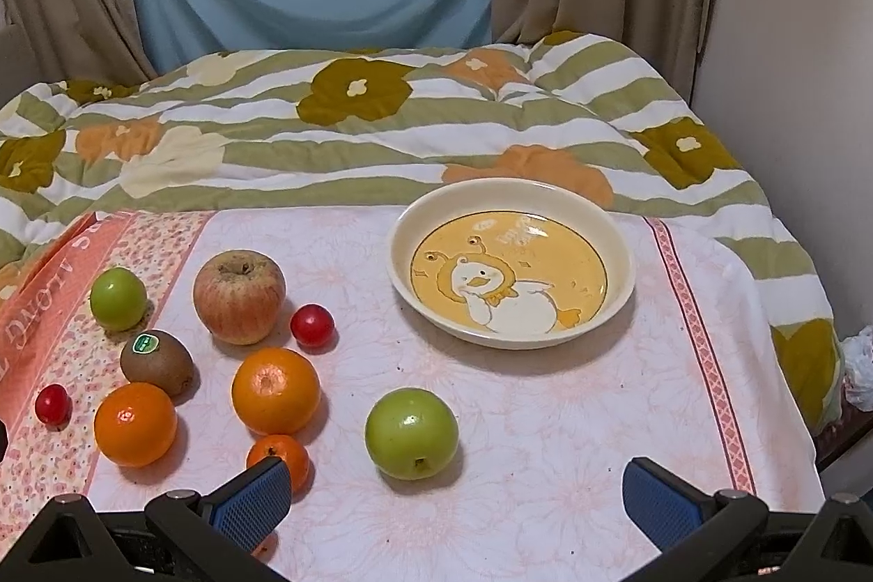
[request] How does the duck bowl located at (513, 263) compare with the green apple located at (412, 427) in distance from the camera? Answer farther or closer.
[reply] farther
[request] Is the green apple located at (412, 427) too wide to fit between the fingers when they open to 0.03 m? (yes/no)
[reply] yes
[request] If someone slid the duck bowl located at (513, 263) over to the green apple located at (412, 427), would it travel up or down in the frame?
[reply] down
